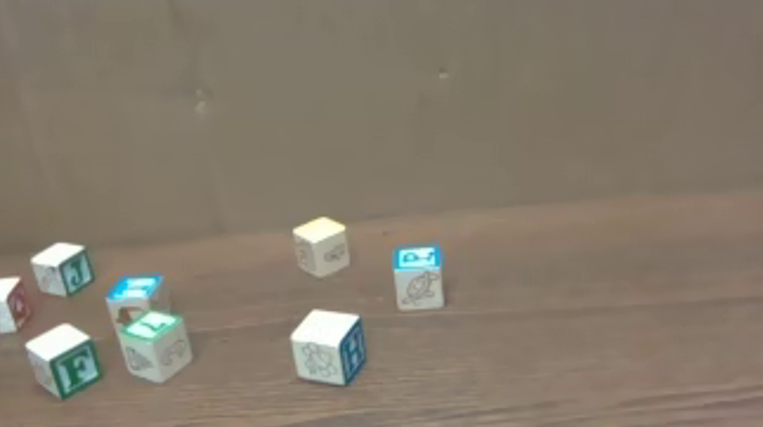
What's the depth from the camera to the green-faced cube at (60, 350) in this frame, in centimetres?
45.6
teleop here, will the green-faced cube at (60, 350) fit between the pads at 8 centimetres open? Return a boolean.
true
